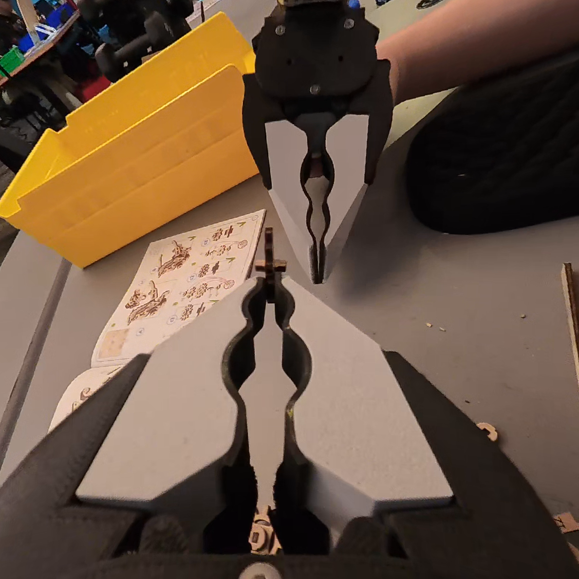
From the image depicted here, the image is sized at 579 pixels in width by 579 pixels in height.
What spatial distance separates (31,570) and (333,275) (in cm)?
23.9

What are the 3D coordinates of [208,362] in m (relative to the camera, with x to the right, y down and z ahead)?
(-0.020, 0.018, 0.091)

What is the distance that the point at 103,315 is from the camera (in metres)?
0.374

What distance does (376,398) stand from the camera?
0.082 metres

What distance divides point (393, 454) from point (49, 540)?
0.189 feet

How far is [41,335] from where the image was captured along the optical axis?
402mm

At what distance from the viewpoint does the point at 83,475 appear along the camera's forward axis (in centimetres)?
6.5

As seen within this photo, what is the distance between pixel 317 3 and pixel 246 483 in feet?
0.903

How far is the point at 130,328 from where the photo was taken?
33.1 cm

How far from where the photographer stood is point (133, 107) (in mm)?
526

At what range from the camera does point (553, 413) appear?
0.169 metres

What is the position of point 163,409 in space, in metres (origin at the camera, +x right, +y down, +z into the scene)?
(-0.026, 0.025, 0.078)

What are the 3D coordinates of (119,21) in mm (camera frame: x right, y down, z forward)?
(-377, -583, 891)

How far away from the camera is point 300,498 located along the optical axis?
7.2 centimetres

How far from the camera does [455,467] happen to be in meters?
0.068

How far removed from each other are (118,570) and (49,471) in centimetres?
2.6

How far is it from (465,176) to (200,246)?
22.9 cm

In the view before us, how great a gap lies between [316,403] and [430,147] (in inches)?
10.25
